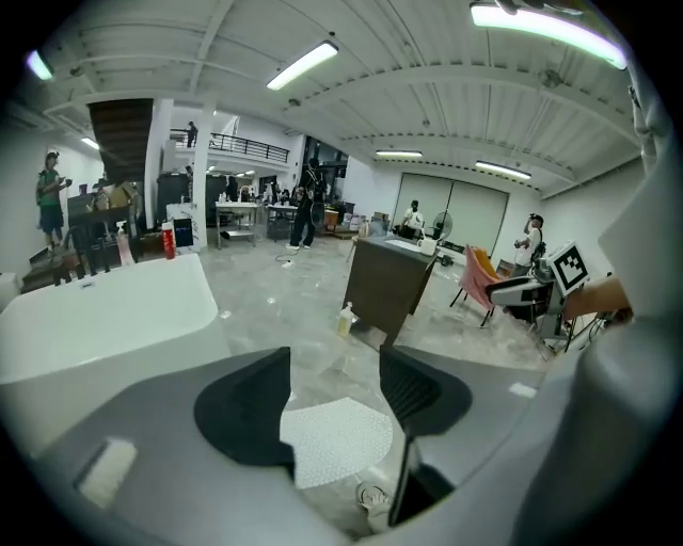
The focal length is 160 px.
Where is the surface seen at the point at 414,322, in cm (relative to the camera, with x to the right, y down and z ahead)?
(79.9, 55.6, 153.1)

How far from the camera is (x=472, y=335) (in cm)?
140.2

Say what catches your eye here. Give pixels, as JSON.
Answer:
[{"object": "mat", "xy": [338, 438]}]

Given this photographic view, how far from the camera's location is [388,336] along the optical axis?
1038 mm

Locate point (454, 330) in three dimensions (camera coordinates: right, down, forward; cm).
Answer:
(127.5, 66.9, 147.5)

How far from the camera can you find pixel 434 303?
1989 millimetres

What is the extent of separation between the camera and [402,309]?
3.097 ft

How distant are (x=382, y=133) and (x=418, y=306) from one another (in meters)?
4.00

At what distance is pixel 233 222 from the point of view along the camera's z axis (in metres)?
3.09

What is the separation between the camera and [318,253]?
3.16m

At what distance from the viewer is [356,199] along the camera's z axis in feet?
19.05

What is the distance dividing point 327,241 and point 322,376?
3713mm

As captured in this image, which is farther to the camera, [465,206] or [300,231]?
[465,206]

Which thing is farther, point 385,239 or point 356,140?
point 356,140

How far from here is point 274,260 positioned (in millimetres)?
2427

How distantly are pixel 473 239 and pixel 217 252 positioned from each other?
6504 millimetres

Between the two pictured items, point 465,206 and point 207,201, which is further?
point 465,206

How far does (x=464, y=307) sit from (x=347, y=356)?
6.699 ft
